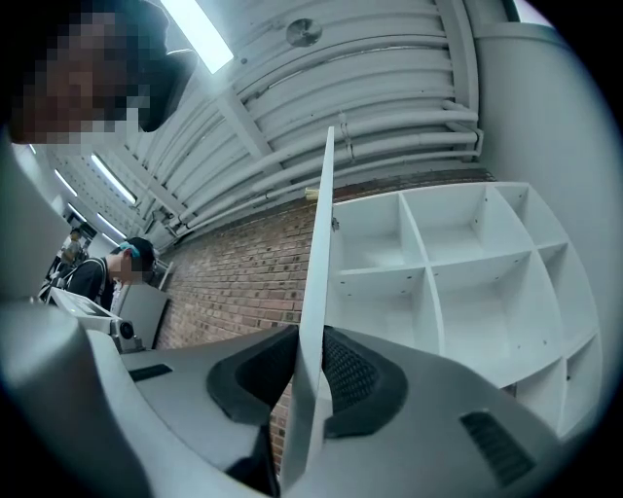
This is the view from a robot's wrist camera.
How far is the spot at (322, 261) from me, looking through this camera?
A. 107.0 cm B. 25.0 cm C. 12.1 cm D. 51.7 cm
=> C. 12.1 cm
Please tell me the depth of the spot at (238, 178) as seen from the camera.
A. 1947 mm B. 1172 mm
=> B. 1172 mm
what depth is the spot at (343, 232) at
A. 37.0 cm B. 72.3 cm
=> B. 72.3 cm
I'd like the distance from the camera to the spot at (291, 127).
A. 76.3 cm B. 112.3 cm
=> B. 112.3 cm
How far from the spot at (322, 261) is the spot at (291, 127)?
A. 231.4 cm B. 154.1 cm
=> B. 154.1 cm
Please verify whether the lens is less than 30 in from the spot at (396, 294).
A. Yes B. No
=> A. Yes
